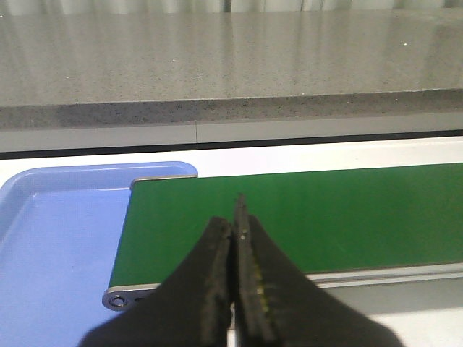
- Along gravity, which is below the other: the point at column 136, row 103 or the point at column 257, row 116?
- It's the point at column 257, row 116.
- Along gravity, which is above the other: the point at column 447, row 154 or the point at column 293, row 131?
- It's the point at column 293, row 131.
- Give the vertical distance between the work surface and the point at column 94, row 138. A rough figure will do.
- It's 3 centimetres up.
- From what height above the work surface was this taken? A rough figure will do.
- It's 33 centimetres up.
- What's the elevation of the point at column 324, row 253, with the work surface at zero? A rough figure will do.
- It's 7 centimetres up.
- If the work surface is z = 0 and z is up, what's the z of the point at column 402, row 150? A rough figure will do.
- Its height is 0 centimetres.
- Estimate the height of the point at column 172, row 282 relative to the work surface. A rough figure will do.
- Its height is 27 centimetres.
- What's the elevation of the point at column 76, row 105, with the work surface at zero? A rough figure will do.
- Its height is 9 centimetres.
